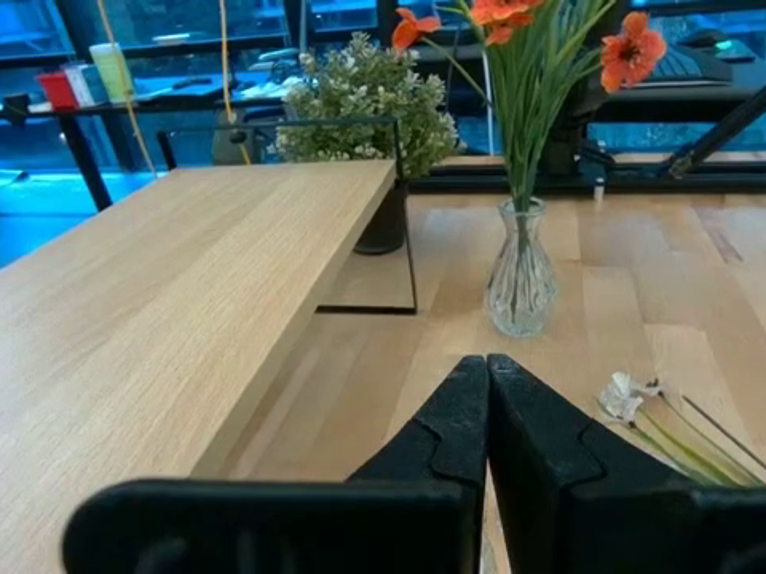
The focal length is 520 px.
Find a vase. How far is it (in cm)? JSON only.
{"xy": [521, 294], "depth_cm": 42.6}
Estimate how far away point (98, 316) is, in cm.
24.4
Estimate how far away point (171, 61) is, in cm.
282.6
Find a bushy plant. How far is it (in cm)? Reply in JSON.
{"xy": [364, 85], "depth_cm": 48.7}
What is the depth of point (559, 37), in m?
0.358
